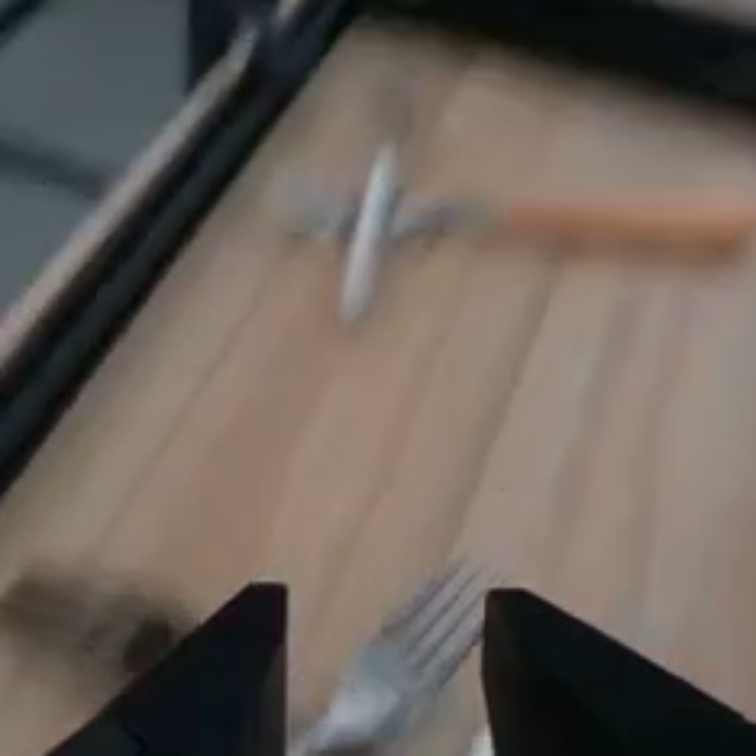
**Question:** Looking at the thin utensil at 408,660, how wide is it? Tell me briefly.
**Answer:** Somewhere near 2.3 cm.

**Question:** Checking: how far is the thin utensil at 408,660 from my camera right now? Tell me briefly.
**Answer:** 29.3 cm or so.

